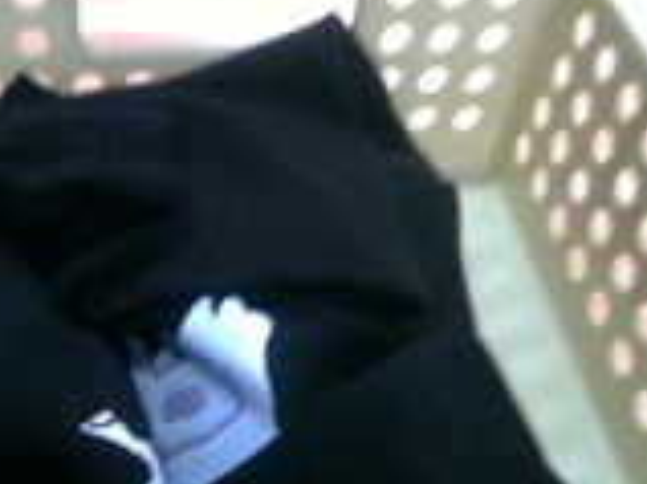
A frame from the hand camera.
the black garment @ (242,347) vs the basket @ (543,58) farther: The basket
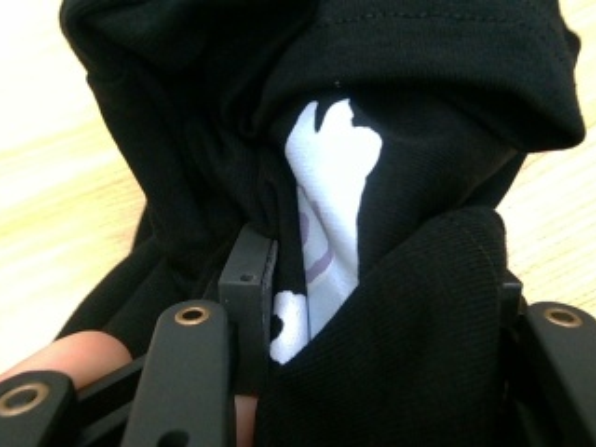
the garment @ (440,112) vs pixel (38,136) farther: Pixel (38,136)
